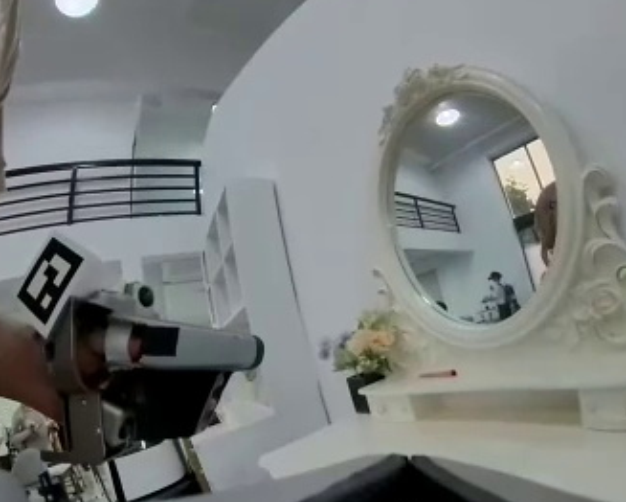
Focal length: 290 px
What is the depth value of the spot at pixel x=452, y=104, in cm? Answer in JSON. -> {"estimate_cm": 64.1}
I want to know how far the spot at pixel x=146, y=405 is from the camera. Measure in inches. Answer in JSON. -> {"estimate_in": 8.1}
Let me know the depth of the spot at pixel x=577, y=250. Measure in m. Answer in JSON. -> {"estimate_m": 0.366}
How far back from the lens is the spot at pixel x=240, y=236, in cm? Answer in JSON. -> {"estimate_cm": 149.4}
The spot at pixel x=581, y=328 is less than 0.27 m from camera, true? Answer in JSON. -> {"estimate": false}
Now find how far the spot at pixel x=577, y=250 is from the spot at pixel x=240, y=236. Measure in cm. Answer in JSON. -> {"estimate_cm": 138.3}
